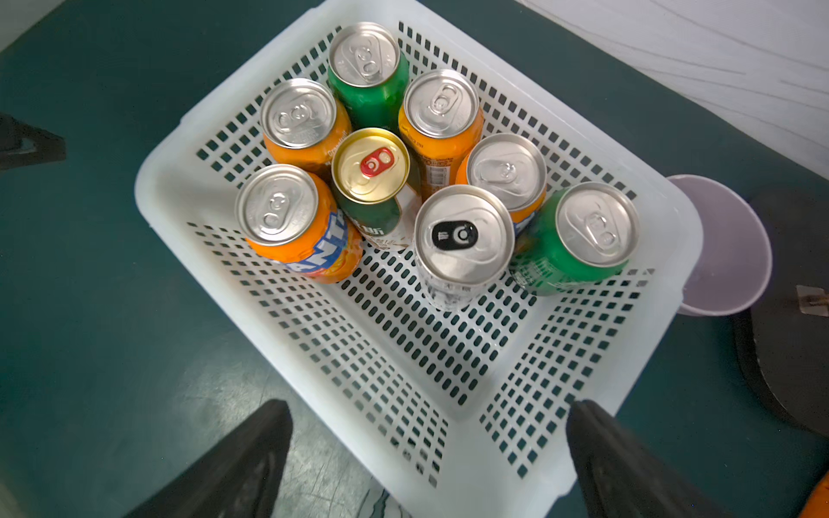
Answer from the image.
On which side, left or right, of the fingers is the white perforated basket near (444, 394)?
Right
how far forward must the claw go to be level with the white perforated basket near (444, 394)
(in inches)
5 in
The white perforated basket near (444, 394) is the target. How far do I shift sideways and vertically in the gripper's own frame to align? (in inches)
1 in to the right / 6 in down
